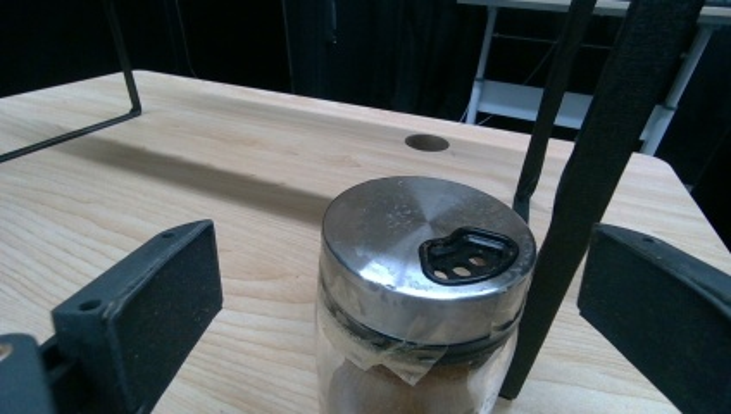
Judging by eye, point (528, 366) is 15.4 cm from the camera.
Judging by eye, point (723, 119) is 154.9 cm from the camera.
Judging by eye, point (480, 240) is 9.3 cm from the camera.
